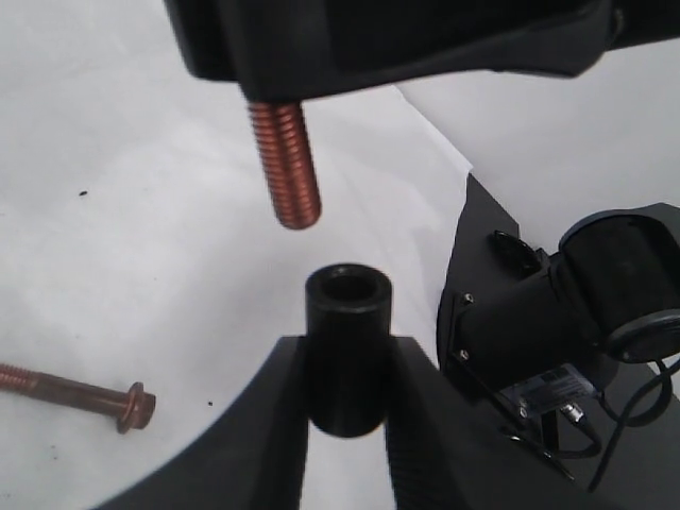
1. Quick one: the surface at (58, 18) nearer the lens than the surface at (573, 223)? Answer in JSON.
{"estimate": true}
2. Quick one: the surface at (452, 493) nearer the lens than the surface at (607, 347)? Answer in JSON.
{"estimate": true}
3. Quick one: the surface at (188, 304) nearer the lens than the surface at (429, 18)? Answer in JSON.
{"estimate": false}
4. If I'm looking through this camera, how far away is the surface at (114, 256)? [cm] Answer in JSON.
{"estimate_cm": 24.7}
5. How far apart, point to point, are the surface at (452, 493) and the surface at (573, 223)? [cm] Answer in JSON.
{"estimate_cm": 64.4}
